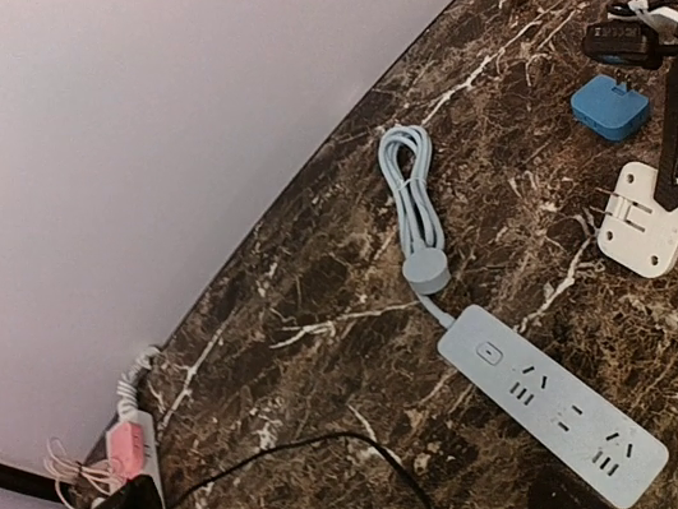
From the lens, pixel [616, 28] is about 21.3 cm away.
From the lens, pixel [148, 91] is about 45.4 cm away.
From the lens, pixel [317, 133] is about 59.4 cm away.
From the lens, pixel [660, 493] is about 18.3 cm away.
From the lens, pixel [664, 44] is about 19.5 cm away.
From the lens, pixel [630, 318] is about 24.9 cm away.
